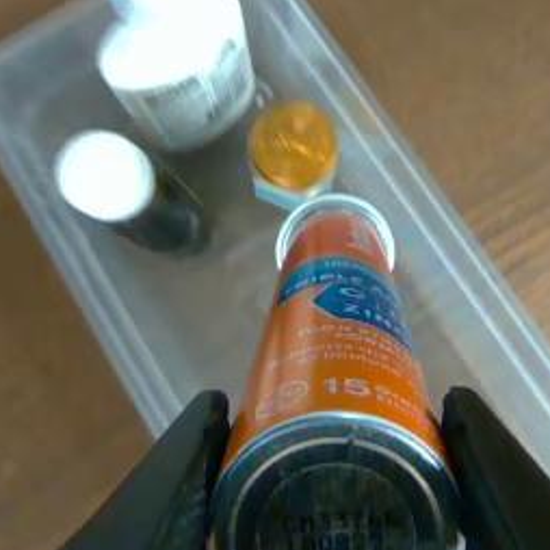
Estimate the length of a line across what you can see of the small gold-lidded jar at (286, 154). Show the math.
Actual size: about 3.9 cm
Endpoints: (250, 154), (336, 154)
Size in the image = 336 - 250 = 86 px
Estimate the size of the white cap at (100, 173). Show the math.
Actual size: about 3.4 cm
Endpoints: (64, 149), (145, 203)
Size in the image = sqrt((145 - 64)^2 + (203 - 149)^2) = 97 px
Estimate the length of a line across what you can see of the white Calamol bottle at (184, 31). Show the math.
Actual size: about 5.8 cm
Endpoints: (101, 48), (243, 20)
Size in the image = sqrt((243 - 101)^2 + (48 - 20)^2) = 145 px
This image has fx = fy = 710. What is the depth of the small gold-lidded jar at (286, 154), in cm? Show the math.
Distance = focal length * actual size / size in the image = 710 * 3.9 / 86 = 32.2 cm
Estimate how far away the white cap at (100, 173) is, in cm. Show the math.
Distance = focal length * actual size / size in the image = 710 * 3.4 / 97 = 24.9 cm
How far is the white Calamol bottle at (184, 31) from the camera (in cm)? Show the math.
Distance = focal length * actual size / size in the image = 710 * 5.8 / 145 = 28.4 cm
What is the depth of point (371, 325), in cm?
10.4
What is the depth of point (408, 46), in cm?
38.9
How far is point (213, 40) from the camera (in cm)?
28.4
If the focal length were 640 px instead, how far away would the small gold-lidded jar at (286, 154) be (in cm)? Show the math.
Distance = focal length * actual size / size in the image = 640 * 3.9 / 86 = 29.0 cm
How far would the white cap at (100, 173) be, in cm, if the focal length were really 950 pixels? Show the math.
Distance = focal length * actual size / size in the image = 950 * 3.4 / 97 = 33.3 cm
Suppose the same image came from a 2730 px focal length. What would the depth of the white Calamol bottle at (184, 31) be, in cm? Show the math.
Distance = focal length * actual size / size in the image = 2730 * 5.8 / 145 = 109.2 cm
